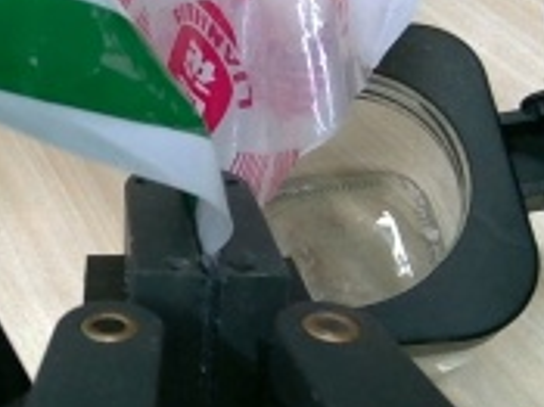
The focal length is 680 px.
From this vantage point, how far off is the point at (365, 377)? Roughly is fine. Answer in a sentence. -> The point at (365, 377) has a depth from the camera of 7 cm.
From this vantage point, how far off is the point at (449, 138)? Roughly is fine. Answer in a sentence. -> The point at (449, 138) has a depth from the camera of 16 cm.
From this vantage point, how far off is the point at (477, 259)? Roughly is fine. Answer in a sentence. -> The point at (477, 259) has a depth from the camera of 15 cm.
